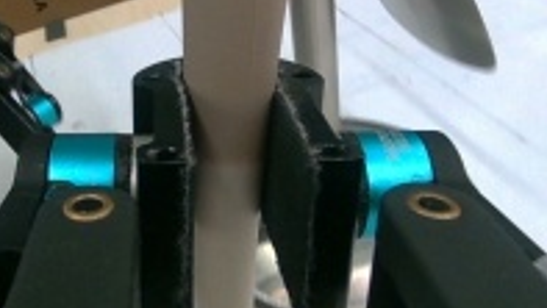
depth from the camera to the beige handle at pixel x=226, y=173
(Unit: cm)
9.7 centimeters or so.
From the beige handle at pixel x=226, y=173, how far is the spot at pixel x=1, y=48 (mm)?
About 196 millimeters, straight-line.
